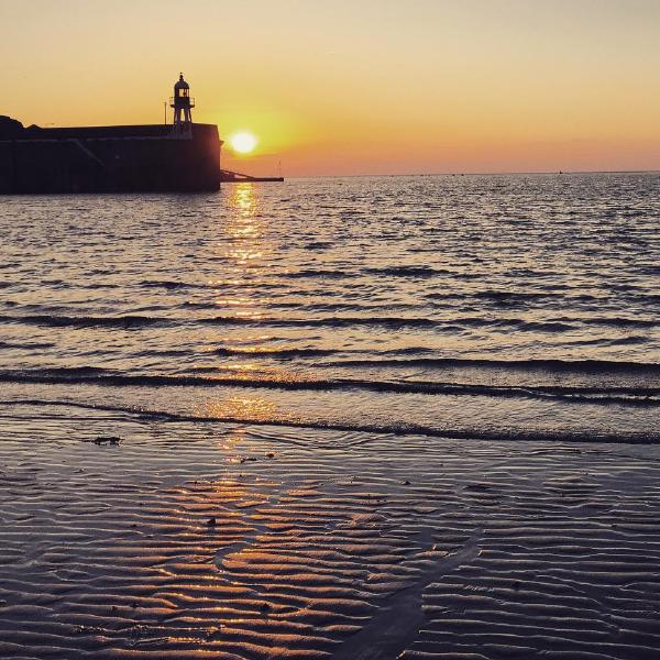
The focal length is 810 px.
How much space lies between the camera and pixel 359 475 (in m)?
7.42

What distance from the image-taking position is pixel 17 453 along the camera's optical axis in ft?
26.7

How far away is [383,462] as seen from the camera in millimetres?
7891

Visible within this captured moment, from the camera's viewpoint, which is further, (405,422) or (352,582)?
(405,422)

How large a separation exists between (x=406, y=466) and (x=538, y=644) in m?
3.41

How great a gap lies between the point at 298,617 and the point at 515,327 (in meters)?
13.2

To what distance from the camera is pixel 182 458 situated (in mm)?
8016

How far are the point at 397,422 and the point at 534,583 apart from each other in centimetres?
463

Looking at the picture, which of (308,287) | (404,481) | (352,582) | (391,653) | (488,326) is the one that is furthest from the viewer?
(308,287)

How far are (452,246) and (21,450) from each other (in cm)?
3137

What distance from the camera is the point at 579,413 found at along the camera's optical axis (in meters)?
10.1

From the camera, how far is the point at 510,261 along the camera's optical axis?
1248 inches

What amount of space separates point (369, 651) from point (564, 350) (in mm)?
10998

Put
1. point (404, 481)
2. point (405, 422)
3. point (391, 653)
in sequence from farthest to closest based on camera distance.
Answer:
point (405, 422) > point (404, 481) > point (391, 653)

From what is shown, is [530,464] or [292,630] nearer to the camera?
[292,630]

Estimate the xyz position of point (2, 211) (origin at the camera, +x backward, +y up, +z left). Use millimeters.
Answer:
(-73062, 10626, 29406)

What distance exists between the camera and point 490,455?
8094 mm

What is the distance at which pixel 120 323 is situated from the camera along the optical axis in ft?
58.3

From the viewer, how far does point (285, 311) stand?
19328 mm

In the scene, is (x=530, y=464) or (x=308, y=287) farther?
(x=308, y=287)

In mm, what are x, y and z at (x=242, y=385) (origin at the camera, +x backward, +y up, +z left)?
(-12125, -828, 1304)

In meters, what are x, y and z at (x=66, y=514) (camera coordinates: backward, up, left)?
(-6.34, -1.44, 2.05)

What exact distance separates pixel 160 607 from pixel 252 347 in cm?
1041
